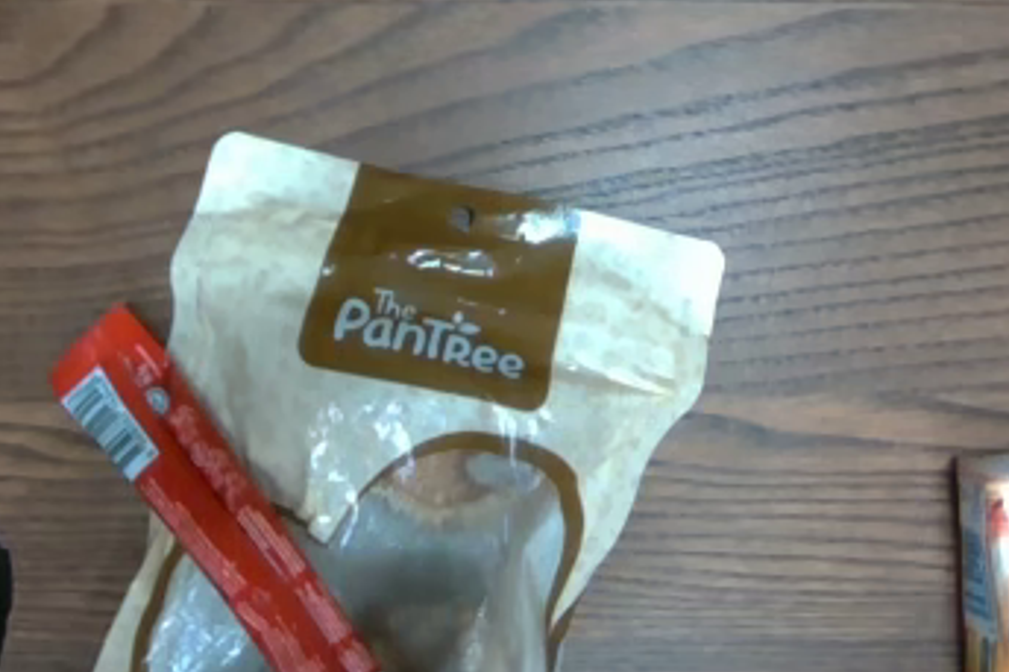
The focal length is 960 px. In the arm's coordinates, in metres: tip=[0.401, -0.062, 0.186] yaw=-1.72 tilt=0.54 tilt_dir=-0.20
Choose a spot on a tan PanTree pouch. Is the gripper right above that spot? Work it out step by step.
Tan PanTree pouch: pixel (438, 347)
Where the gripper would land: (475, 412)
Gap right in the picture ≈ -0.010 m
Gap up in the picture ≈ 0.017 m
Picture right, in the arm's axes = (cos(yaw), sin(yaw)) = (cos(-1.72), sin(-1.72)) = (-0.149, -0.989)
Picture up, in the arm's axes = (-sin(yaw), cos(yaw)) = (0.989, -0.149)
Move = gap right × picture right + gap up × picture up = -0.010 × (-0.149, -0.989) + 0.017 × (0.989, -0.149) = (0.018, 0.007) m
Goal = tip + move = (0.401, -0.062) + (0.018, 0.007) = (0.419, -0.055) m
Distance to move = √(0.018² + 0.007²) = 0.019 m
Lined up (within 0.02 m)? 0.019 < 0.02, so yes
